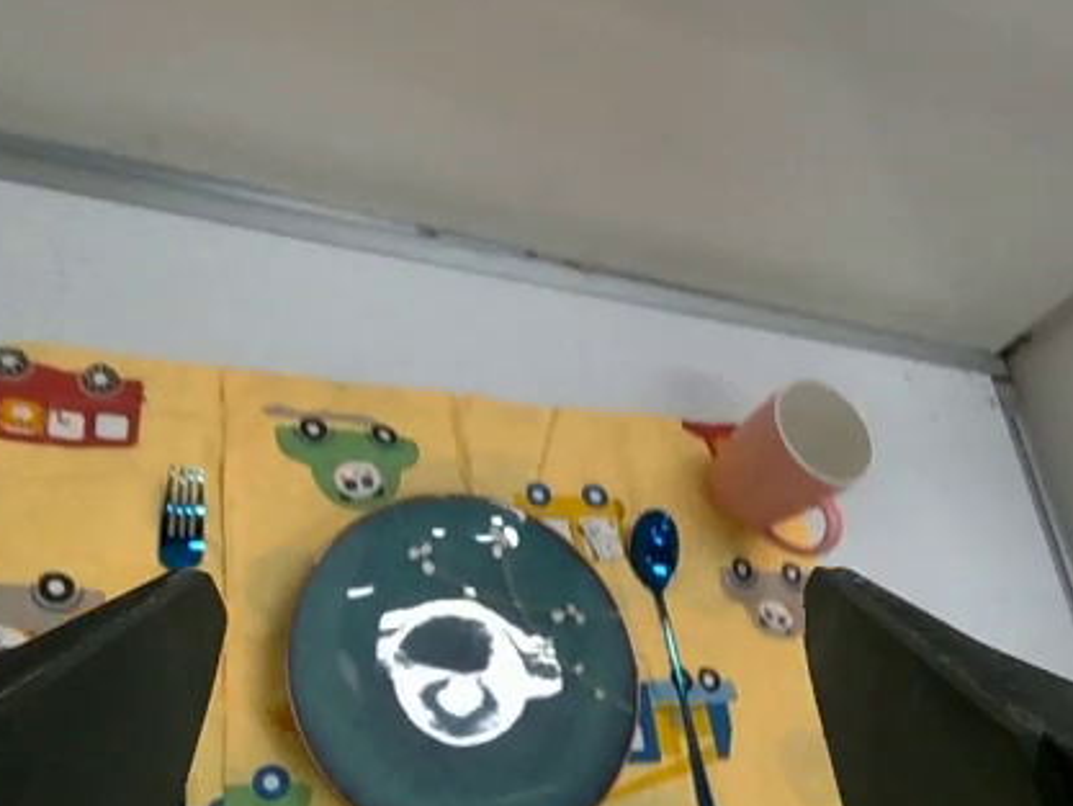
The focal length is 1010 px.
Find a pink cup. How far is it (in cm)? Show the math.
Location: (798, 449)
Endpoints: (717, 506), (869, 443)
Size in pixels = sqrt((869 - 717)^2 + (506 - 443)^2) = 165 px
True size ≈ 11.3 cm
Distance = focal length * true size / size in pixels = 1010 * 11.3 / 165 = 69.2 cm
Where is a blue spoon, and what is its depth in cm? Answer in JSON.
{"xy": [654, 539], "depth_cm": 68.2}
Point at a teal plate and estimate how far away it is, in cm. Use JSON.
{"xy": [461, 670], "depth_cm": 58.2}
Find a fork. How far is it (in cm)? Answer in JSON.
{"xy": [186, 482], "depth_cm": 57.5}
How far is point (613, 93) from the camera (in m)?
0.661
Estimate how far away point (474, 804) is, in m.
0.542
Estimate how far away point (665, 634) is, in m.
0.669
